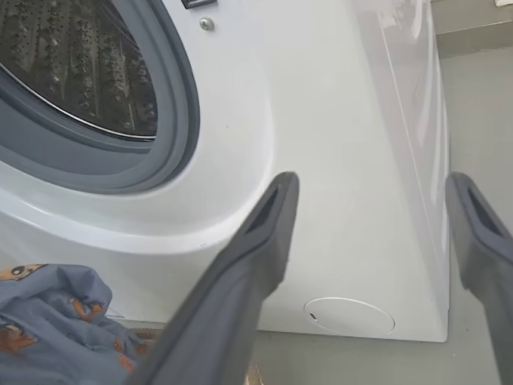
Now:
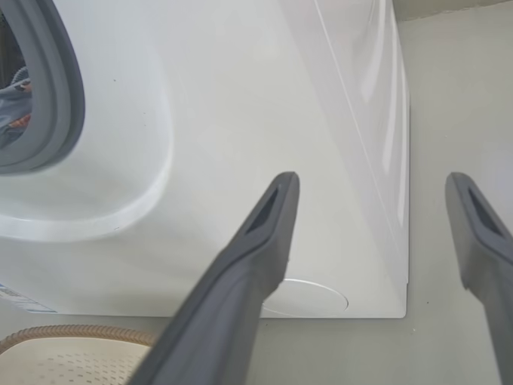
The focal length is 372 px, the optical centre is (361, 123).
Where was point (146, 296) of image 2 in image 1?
hidden
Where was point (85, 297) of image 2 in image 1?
[157, 304]
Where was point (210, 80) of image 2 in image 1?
[311, 132]
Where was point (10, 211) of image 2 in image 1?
[109, 225]
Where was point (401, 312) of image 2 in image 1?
[443, 337]
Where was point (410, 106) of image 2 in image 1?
[450, 140]
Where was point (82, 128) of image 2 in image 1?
[191, 158]
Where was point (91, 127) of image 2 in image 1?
[200, 157]
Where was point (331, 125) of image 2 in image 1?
[401, 169]
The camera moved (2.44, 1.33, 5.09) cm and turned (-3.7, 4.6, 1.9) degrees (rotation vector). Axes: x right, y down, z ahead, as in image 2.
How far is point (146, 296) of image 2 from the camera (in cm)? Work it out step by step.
Match in image 1: hidden, so can't triangulate
Estimated depth ≈ 40.0 cm
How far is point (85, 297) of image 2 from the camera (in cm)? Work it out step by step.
Match in image 1: (157, 304)
Lens distortion: too large to triangulate
Estimated depth ≈ 42.7 cm
